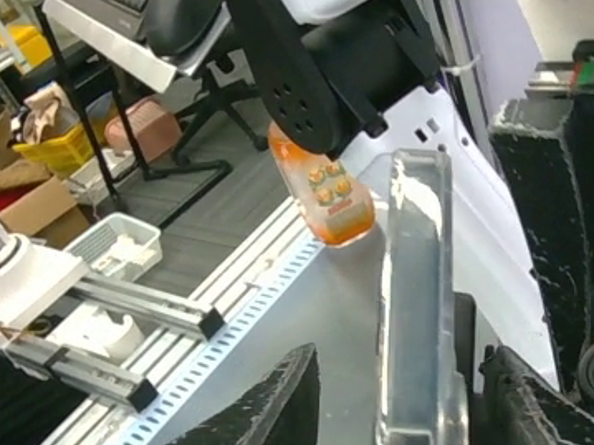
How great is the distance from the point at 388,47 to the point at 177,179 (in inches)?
102.75

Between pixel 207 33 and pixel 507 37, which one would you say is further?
pixel 507 37

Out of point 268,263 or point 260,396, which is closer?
point 260,396

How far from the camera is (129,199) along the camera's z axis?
2963 millimetres

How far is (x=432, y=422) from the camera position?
11.1 cm

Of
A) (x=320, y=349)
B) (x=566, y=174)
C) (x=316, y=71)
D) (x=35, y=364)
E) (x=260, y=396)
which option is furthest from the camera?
(x=35, y=364)

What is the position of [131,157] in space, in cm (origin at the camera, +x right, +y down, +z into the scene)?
(-65.2, -25.4, 306.5)

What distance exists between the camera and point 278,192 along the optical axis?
8.375 feet

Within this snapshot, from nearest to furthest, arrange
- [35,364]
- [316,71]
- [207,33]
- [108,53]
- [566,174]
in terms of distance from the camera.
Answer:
[566,174], [316,71], [207,33], [108,53], [35,364]

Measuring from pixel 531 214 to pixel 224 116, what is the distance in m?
3.169

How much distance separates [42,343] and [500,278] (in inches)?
25.27

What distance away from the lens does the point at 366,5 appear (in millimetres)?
399

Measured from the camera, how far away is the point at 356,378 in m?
0.675

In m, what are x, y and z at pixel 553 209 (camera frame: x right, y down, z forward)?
(0.061, -0.003, 0.164)

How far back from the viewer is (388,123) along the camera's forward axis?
0.400 m

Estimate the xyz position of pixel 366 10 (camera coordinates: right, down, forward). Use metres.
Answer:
(0.040, -0.115, 0.399)

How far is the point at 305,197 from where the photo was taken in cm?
81.1

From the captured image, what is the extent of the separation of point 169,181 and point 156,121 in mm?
300

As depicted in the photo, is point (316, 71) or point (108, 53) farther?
point (108, 53)

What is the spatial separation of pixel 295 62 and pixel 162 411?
1.547 ft

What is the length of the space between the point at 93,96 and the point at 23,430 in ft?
6.499

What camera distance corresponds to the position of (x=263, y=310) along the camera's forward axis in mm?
810

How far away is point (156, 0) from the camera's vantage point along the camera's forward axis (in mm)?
554
